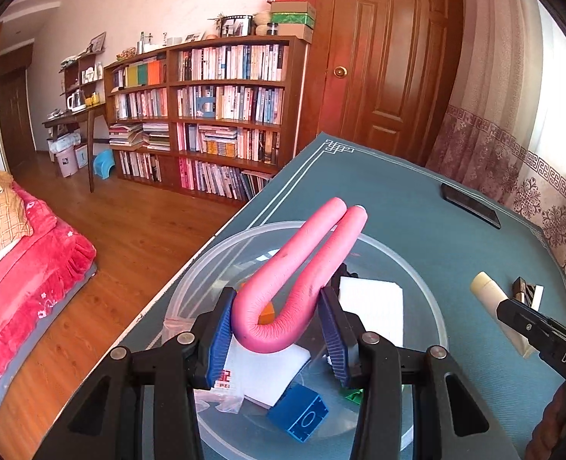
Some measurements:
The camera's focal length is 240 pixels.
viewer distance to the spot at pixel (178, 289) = 16 cm
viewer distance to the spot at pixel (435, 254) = 27 cm
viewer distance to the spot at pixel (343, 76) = 107 cm
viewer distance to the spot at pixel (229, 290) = 11 cm
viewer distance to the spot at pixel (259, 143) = 132 cm
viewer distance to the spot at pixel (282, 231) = 22 cm
